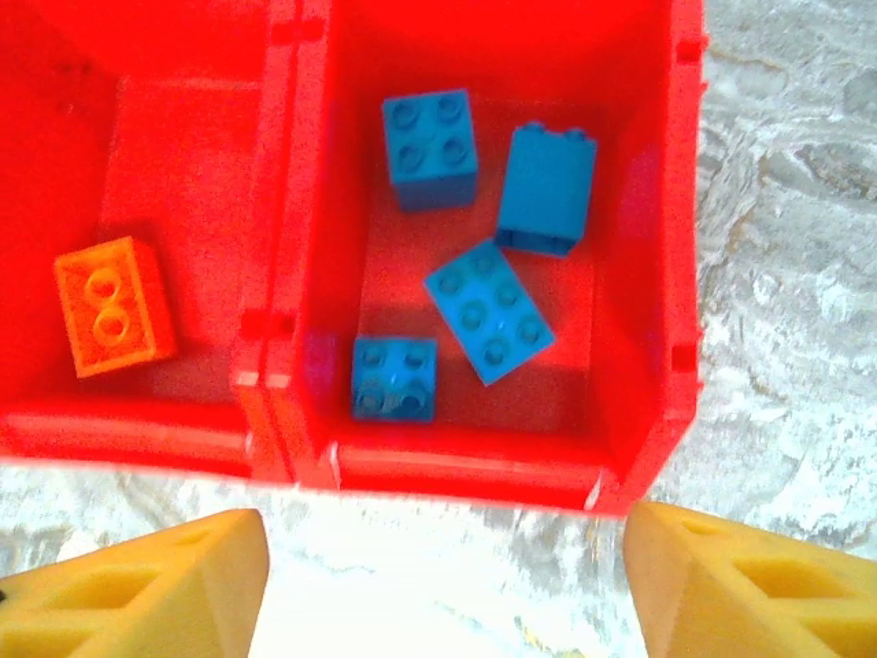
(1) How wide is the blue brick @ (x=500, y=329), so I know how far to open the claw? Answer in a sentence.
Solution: Side to side, the width of the blue brick @ (x=500, y=329) is about 3.1 cm.
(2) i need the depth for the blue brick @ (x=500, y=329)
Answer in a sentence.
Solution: The camera's distance to the blue brick @ (x=500, y=329) comes out to 20.5 cm.
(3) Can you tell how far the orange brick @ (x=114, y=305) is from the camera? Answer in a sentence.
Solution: The orange brick @ (x=114, y=305) appears at a camera distance of 21.2 cm.
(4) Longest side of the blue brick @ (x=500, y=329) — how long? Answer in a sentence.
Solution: The actual length of the blue brick @ (x=500, y=329) is close to 4.7 cm.
